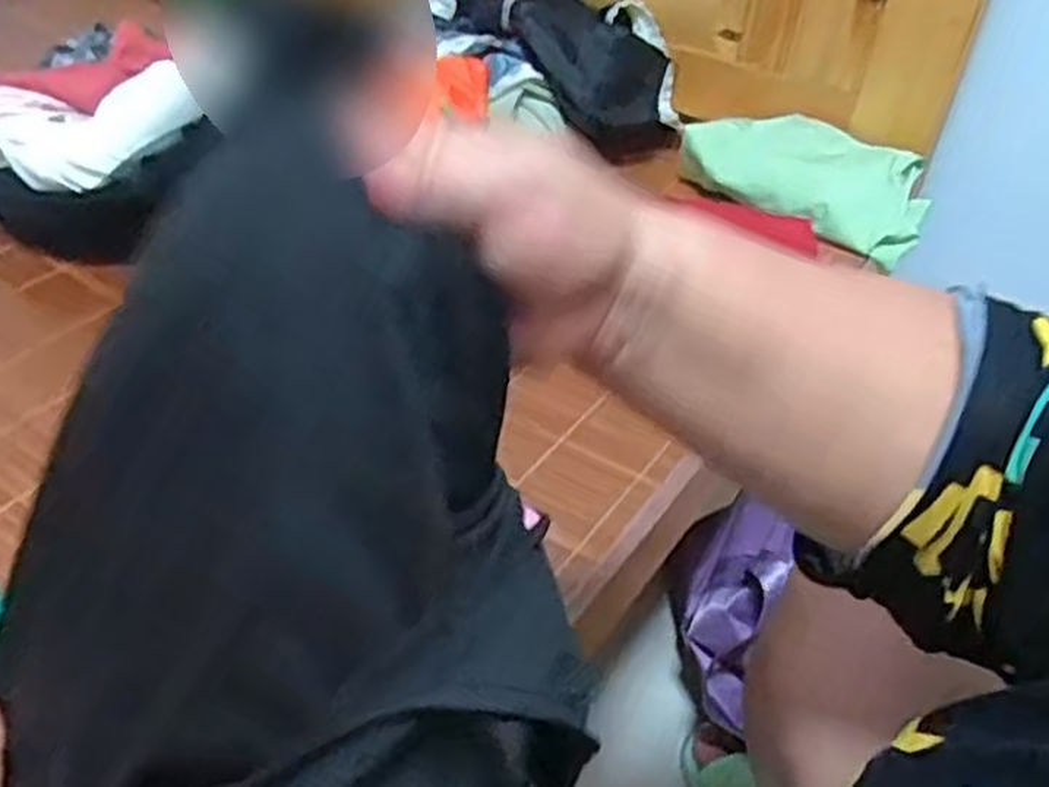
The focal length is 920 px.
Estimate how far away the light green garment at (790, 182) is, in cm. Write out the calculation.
Endpoints: (684, 124), (920, 229)
True size ~ 24.0 cm
Apparent size = sqrt((920 - 684)**2 + (229 - 124)**2) = 258 px
Distance from the camera = focal length * true size / apparent size = 920 * 24.0 / 258 = 85.6 cm
